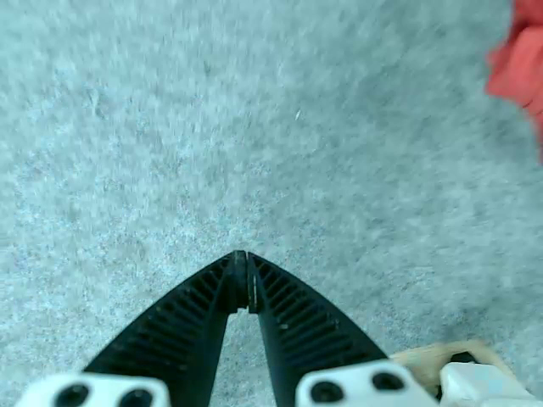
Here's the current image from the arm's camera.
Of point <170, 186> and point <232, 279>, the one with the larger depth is point <170, 186>.
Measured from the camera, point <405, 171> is 27.7 centimetres away.
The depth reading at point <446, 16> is 26.2 centimetres.
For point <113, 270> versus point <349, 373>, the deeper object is point <113, 270>.
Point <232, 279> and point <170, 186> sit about 15.8 centimetres from each other.
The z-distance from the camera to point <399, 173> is 27.7 centimetres.
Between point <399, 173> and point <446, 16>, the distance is 11.0 centimetres.
